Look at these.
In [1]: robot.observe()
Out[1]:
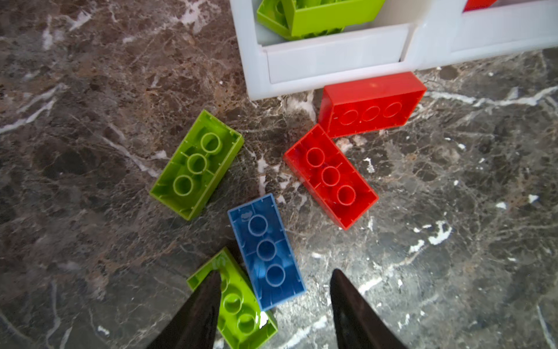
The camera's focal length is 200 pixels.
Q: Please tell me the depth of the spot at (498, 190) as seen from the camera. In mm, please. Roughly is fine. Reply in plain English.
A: Maybe 161mm.
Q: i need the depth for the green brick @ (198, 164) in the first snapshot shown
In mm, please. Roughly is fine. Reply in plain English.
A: Roughly 140mm from the viewpoint.
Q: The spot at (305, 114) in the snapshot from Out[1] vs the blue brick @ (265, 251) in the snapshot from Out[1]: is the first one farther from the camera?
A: yep
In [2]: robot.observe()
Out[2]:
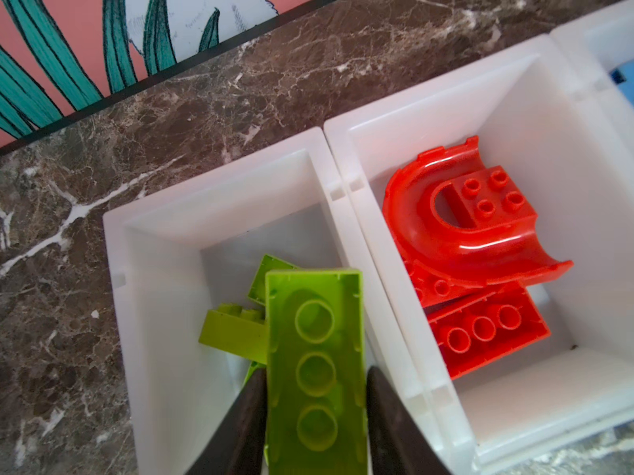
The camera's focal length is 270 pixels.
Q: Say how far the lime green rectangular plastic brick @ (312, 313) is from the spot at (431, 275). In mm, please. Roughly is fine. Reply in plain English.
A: They're about 93mm apart.
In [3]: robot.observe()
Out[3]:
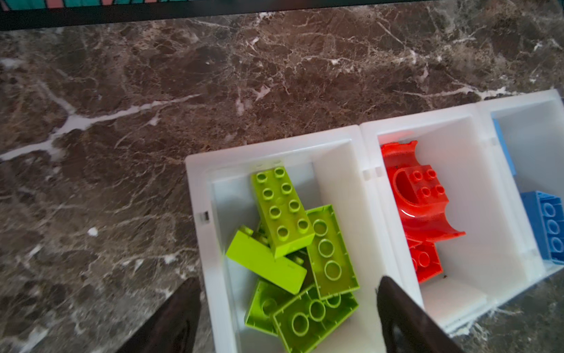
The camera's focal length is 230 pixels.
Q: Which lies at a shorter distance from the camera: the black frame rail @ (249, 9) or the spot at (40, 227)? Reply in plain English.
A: the spot at (40, 227)
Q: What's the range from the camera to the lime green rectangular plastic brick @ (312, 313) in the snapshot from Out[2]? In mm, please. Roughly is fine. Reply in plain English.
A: Around 84mm.
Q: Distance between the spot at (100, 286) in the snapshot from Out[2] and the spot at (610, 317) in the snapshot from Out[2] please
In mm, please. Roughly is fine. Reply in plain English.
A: That's roughly 332mm.
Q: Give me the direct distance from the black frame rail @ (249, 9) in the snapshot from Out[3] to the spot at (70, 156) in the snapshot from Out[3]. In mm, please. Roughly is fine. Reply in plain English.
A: Close to 226mm.
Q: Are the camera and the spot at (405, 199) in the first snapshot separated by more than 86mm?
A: yep
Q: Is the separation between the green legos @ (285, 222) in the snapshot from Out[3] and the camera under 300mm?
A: yep
